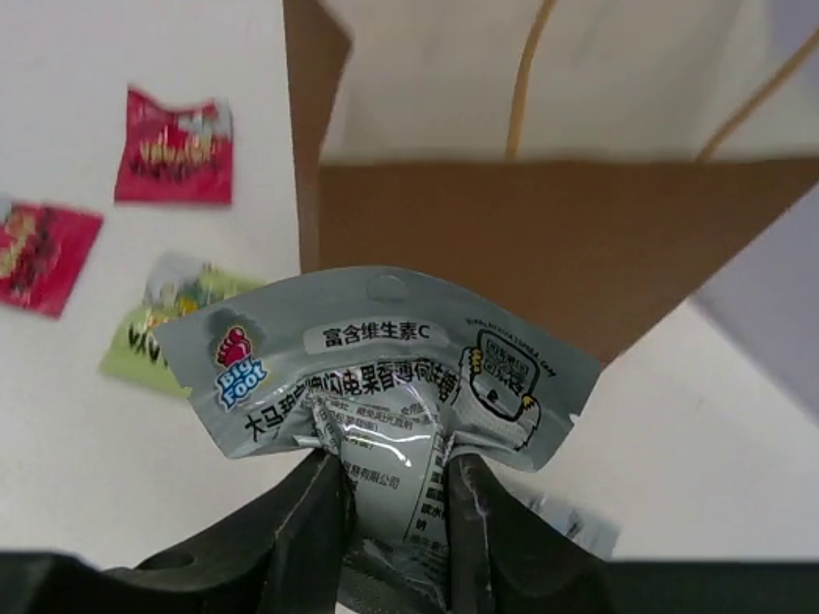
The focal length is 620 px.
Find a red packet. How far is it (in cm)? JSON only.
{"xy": [179, 149], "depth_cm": 49.1}
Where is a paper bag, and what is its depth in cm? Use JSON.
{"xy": [569, 157], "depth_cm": 21.2}
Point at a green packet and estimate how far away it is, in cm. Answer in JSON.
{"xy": [182, 285], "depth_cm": 44.9}
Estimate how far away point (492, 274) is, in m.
0.280
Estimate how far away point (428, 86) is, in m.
0.255
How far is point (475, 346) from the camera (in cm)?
14.1
